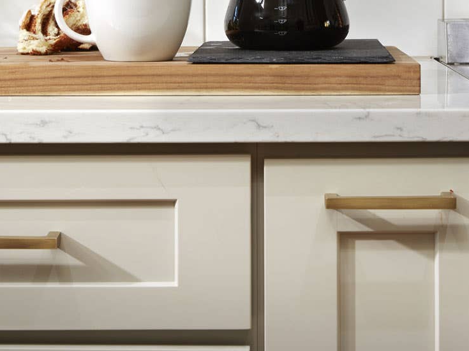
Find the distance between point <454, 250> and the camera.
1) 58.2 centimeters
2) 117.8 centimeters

2

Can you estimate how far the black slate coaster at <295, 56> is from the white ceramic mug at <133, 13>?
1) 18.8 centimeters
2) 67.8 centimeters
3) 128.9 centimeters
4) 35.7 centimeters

1

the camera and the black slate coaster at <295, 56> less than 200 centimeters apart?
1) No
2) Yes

2

